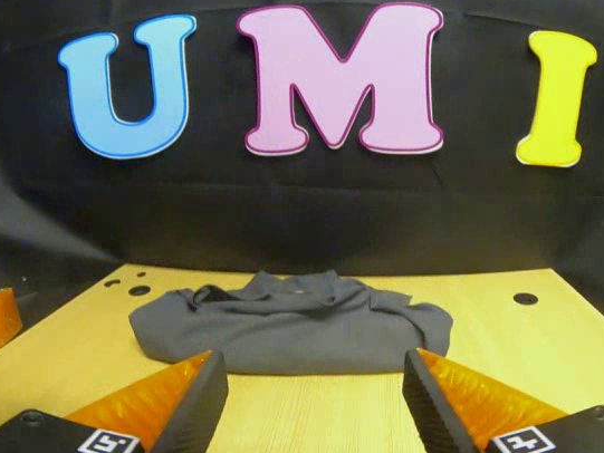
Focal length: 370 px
Need depth of the garment at (290,329) from the camera.
a. 116 cm b. 239 cm c. 56 cm d. 493 cm
c. 56 cm
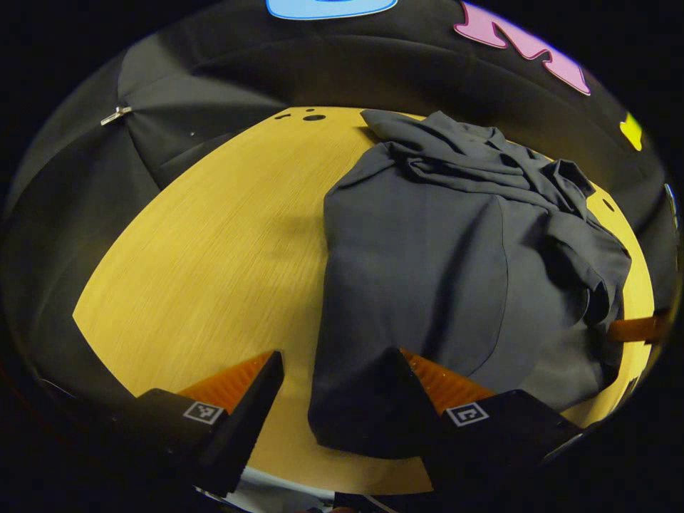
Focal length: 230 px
Need depth of the garment at (447,278) from the camera.
a. 36 cm b. 17 cm
b. 17 cm
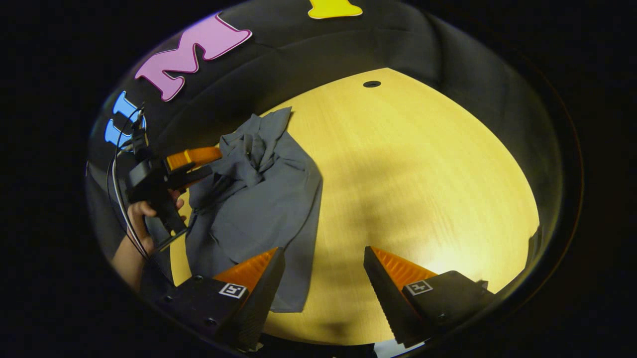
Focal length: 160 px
Need depth of the table at (423,174) from the camera.
a. 26 cm b. 19 cm
b. 19 cm
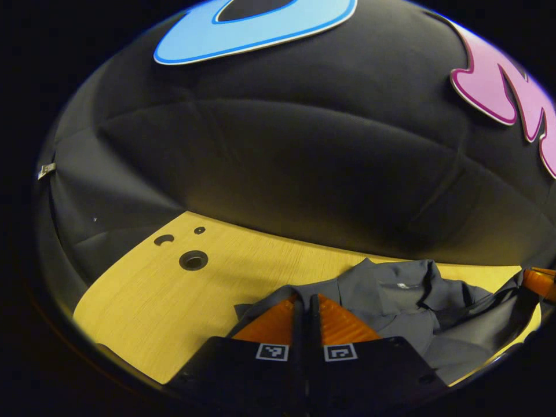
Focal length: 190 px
Need depth of the grey collared shirt at (402,300) from the camera.
a. 21 cm b. 62 cm c. 106 cm d. 36 cm
a. 21 cm
